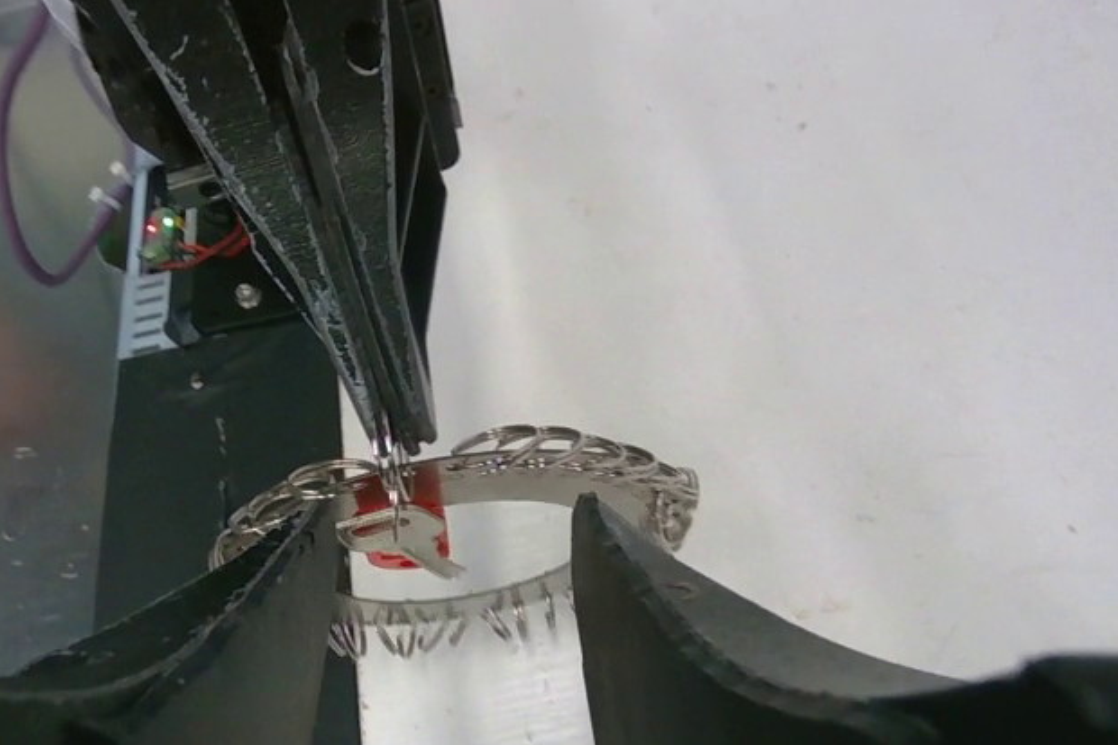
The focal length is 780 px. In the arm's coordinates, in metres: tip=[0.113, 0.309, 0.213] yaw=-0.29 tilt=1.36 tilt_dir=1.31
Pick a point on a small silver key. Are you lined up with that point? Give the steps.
Small silver key: at (365, 531)
Where the gripper would land if it went straight down: (537, 684)
Error right in the image ≈ -0.027 m
Error up in the image ≈ 0.011 m
Image right, in the arm's axes = (cos(yaw), sin(yaw)) = (cos(-0.29), sin(-0.29)) = (0.958, -0.286)
Image up, in the arm's axes = (-sin(yaw), cos(yaw)) = (0.286, 0.958)
Move = error right × image right + error up × image up = -0.027 × (0.958, -0.286) + 0.011 × (0.286, 0.958) = (-0.023, 0.018) m
Goal = tip + move = (0.113, 0.309) + (-0.023, 0.018) = (0.090, 0.327) m
Length of the move = √((-0.023)² + 0.018²) = 0.029 m
Lined up (within 0.02 m)? 0.029 ≥ 0.02, so no
